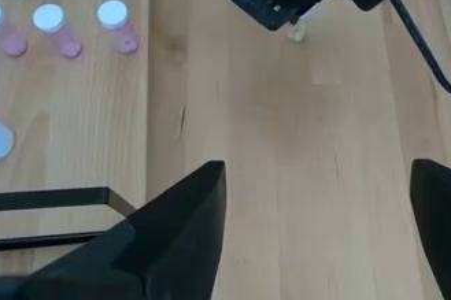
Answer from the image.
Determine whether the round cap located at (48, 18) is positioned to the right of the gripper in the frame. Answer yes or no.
no
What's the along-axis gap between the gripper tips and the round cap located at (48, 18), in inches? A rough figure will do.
12
